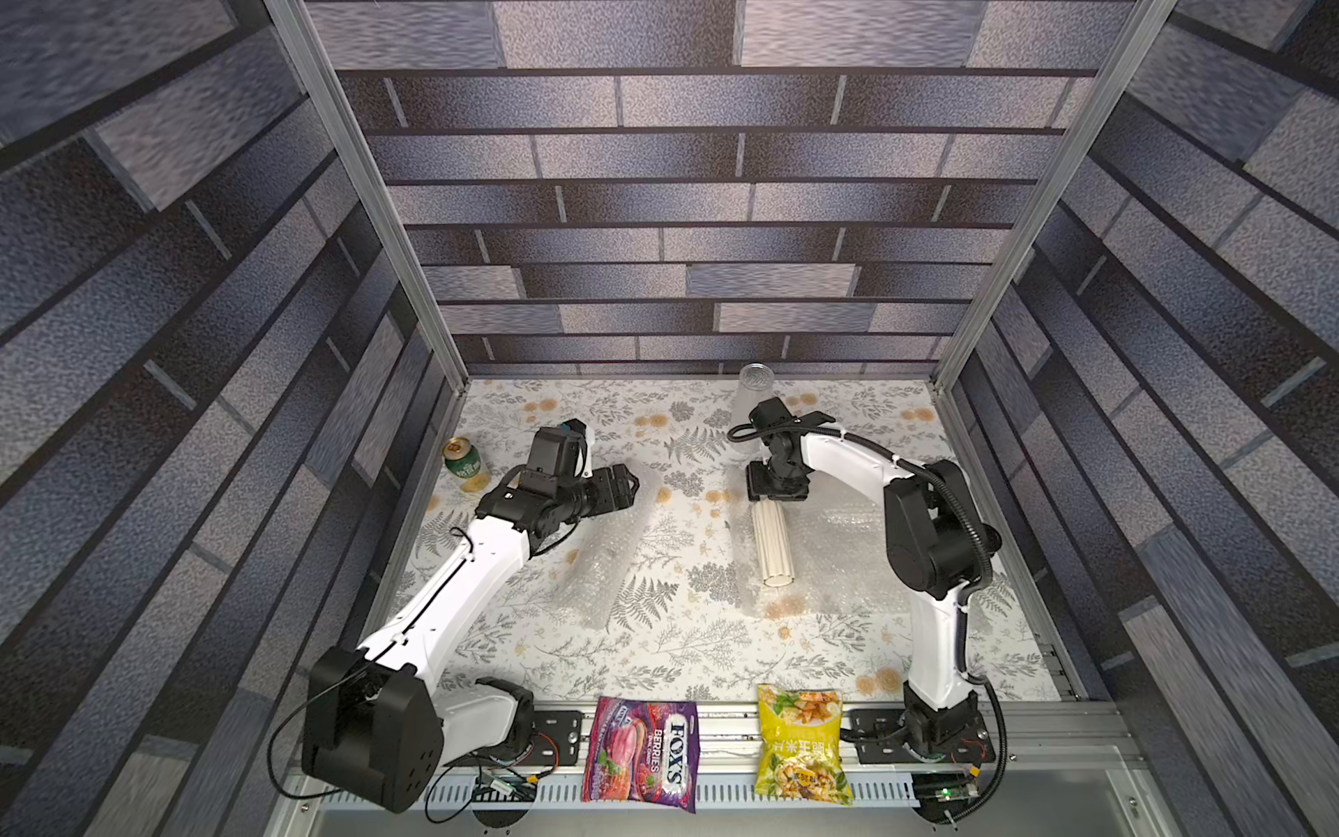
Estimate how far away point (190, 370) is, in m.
0.568
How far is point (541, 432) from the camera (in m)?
0.638
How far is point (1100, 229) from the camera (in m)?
0.807
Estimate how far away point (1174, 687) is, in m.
0.691
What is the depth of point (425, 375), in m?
1.131
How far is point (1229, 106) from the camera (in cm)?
61.4
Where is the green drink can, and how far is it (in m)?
(462, 458), 0.955 m
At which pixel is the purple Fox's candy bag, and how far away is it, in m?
(648, 750), 0.728 m
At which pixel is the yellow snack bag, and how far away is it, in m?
(801, 758), 0.700 m
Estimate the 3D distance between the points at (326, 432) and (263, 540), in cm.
18.7
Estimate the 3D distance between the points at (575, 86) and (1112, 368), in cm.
94.5
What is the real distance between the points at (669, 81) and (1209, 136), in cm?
72.4
